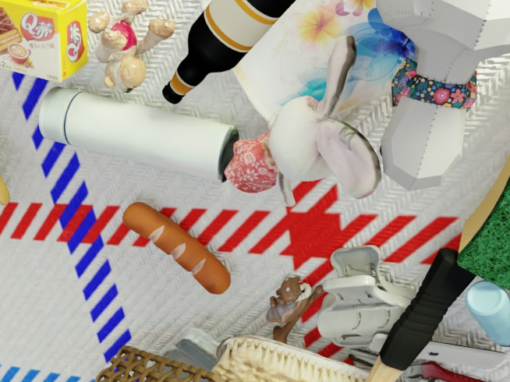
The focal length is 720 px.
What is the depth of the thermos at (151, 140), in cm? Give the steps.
Opposite edges: (39, 109), (233, 155)
Actual size parallel to the image plane: about 23.0 cm
Size in the image = sqrt((233 - 39)^2 + (155 - 109)^2) = 199 px
Depth = focal length * actual size / size in the image = 720 * 23.0 / 199 = 83.2 cm
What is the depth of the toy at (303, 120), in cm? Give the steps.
Opposite edges: (351, 35), (352, 197)
Actual size parallel to the image plane: about 16.2 cm
Size in the image = sqrt((352 - 351)^2 + (197 - 35)^2) = 162 px
Depth = focal length * actual size / size in the image = 720 * 16.2 / 162 = 72.0 cm
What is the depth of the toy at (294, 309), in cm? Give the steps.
Opposite edges: (320, 284), (278, 341)
Actual size parallel to the image plane: about 8.9 cm
Size in the image = sqrt((320 - 278)^2 + (341 - 284)^2) = 71 px
Depth = focal length * actual size / size in the image = 720 * 8.9 / 71 = 90.3 cm
